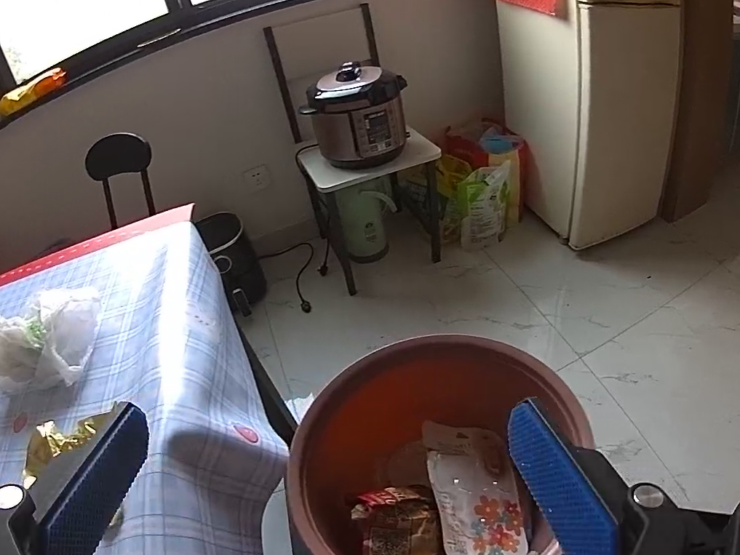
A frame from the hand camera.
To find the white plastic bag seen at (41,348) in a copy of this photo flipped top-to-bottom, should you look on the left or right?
Left.
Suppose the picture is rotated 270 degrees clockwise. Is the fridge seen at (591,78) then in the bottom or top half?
Top.
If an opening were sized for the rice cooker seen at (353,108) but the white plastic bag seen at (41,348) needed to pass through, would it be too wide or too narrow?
Too wide.
